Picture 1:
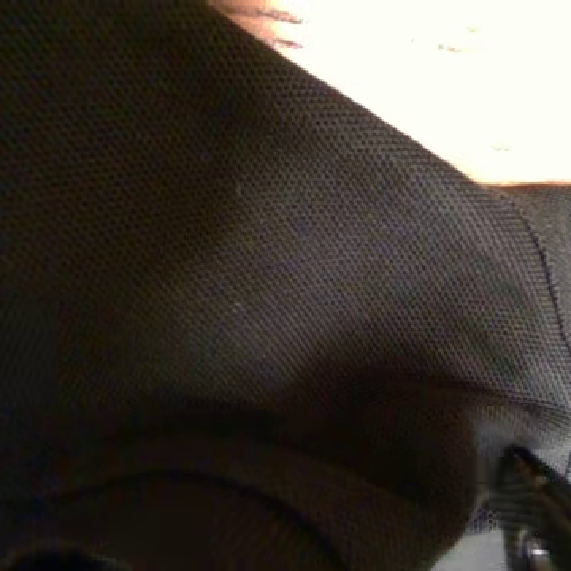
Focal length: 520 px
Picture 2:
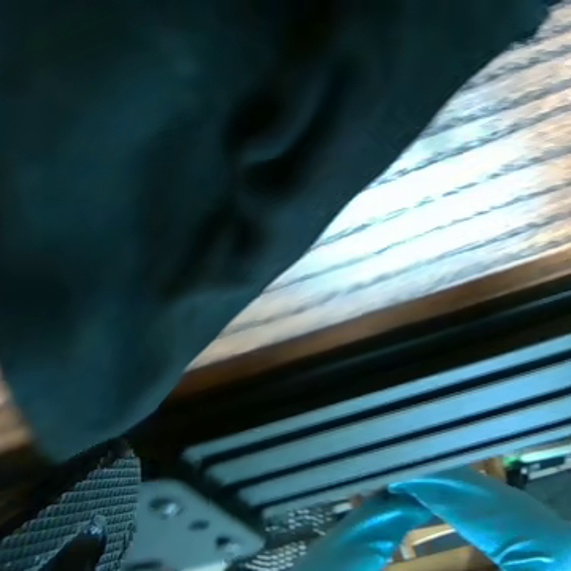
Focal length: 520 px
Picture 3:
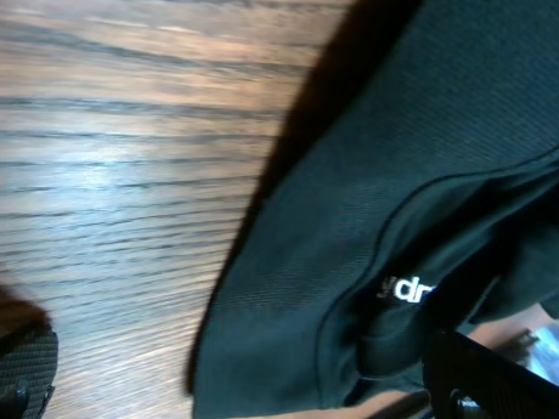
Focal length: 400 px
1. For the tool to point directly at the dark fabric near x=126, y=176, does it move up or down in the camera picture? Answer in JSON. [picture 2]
{"answer": "up"}
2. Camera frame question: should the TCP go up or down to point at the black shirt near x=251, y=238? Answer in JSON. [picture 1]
{"answer": "up"}
